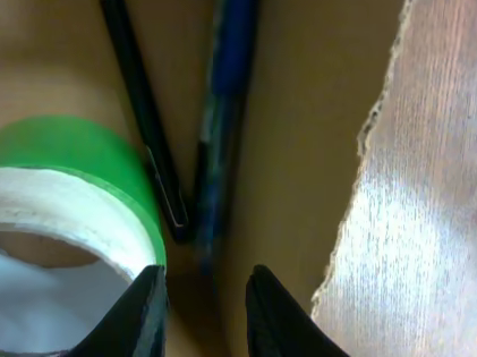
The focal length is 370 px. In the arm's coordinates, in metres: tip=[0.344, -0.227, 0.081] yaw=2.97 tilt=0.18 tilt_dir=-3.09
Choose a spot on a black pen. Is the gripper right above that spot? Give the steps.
Black pen: at (165, 181)
Where the gripper would land: (179, 148)
Offset right in the image ≈ -0.006 m
Offset up in the image ≈ -0.015 m
Image right, in the arm's axes = (cos(yaw), sin(yaw)) = (cos(2.97), sin(2.97)) = (-0.985, 0.171)
Image up, in the arm's axes = (-sin(yaw), cos(yaw)) = (-0.171, -0.985)
Move = offset right · image right + offset up · image up = -0.006 · (-0.985, 0.171) + (-0.015) · (-0.171, -0.985) = (0.008, 0.014) m
Target = tip + move = (0.344, -0.227) + (0.008, 0.014) = (0.352, -0.213) m
Distance to move = √(0.008² + 0.014²) = 0.016 m
Lined up (within 0.02 m)? 0.016 < 0.02, so yes
